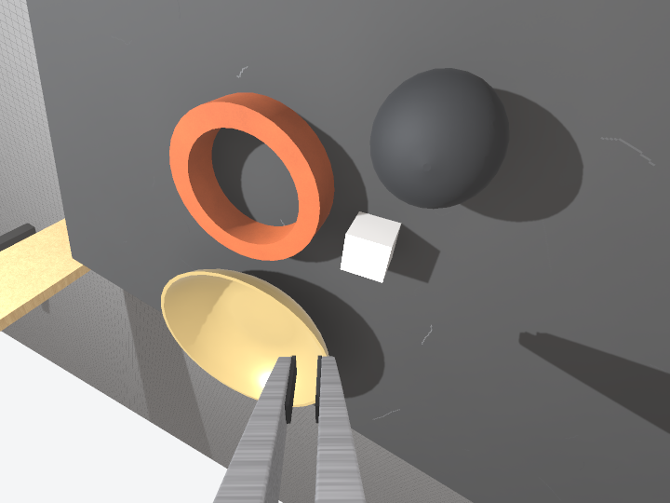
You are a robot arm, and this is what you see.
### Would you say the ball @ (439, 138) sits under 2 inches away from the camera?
no

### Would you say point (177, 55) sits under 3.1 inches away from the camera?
no

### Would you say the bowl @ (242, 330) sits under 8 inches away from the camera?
no

